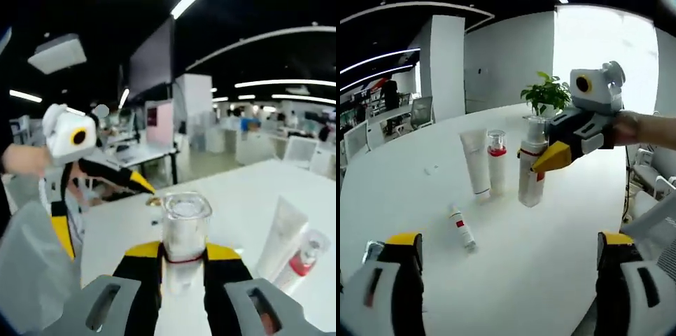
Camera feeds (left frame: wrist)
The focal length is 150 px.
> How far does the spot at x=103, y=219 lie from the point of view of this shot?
about 0.459 m
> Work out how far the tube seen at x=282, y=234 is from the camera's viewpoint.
about 0.140 m
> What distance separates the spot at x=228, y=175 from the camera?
about 0.705 m
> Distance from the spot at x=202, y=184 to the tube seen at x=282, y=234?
about 0.498 m
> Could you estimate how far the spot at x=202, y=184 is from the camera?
about 0.638 m
